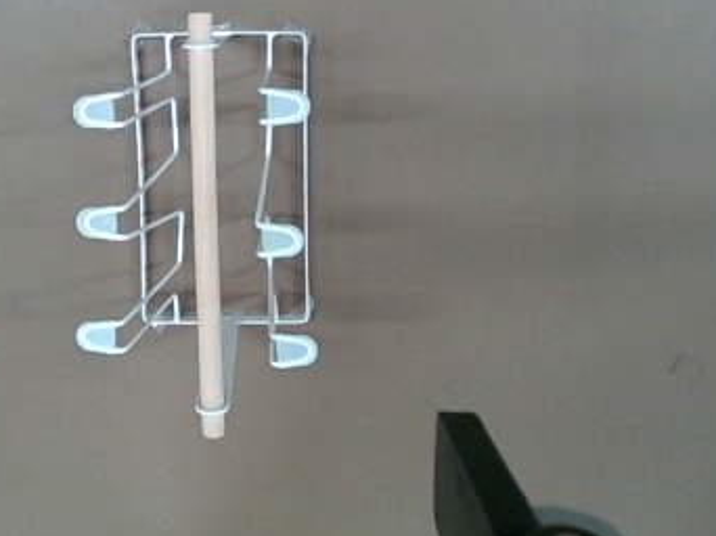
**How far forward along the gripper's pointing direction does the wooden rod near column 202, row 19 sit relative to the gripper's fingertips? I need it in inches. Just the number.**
11.4

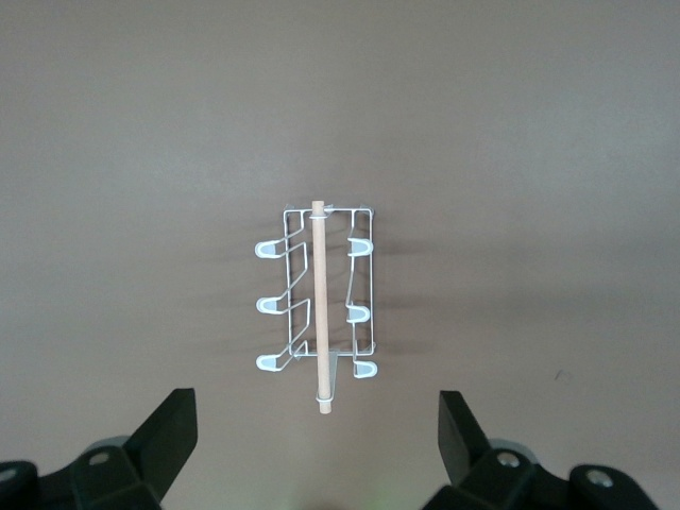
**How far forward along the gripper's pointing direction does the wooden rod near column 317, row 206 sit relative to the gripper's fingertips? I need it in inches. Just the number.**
11.7

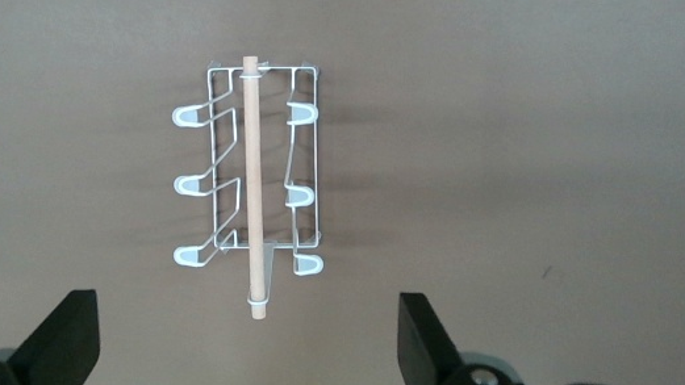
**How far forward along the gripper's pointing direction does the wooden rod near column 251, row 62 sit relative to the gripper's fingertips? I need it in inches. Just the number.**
11.8

